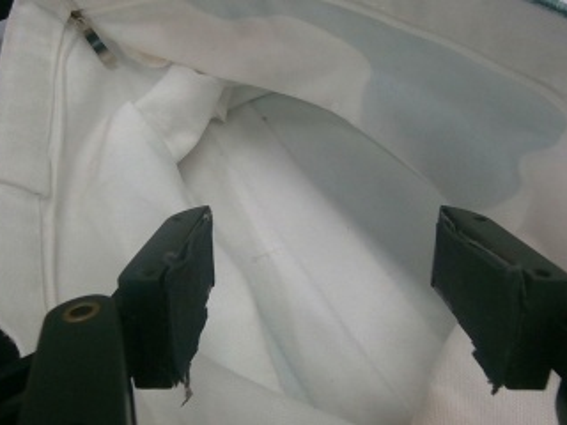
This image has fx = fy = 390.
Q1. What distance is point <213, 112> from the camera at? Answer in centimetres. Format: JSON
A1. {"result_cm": 26.1}

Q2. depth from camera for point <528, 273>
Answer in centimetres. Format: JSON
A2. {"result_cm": 6.6}

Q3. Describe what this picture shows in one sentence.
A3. Two dark, worn gripper jaws are open over a rumpled white fabric item with a metal zipper pull at the upper left and a greyish patch at the upper right.

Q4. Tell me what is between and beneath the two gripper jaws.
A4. folded white fabric

